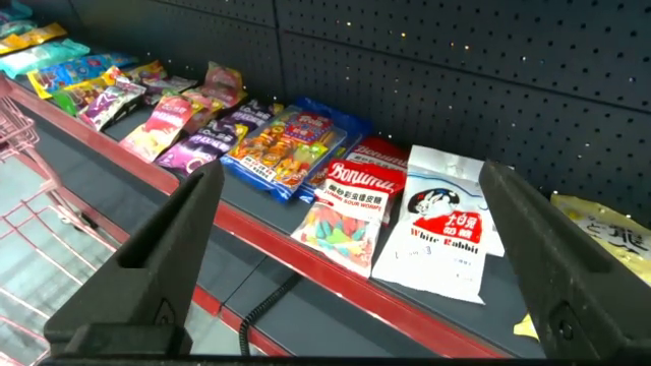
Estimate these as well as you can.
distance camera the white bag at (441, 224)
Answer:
around 460 mm
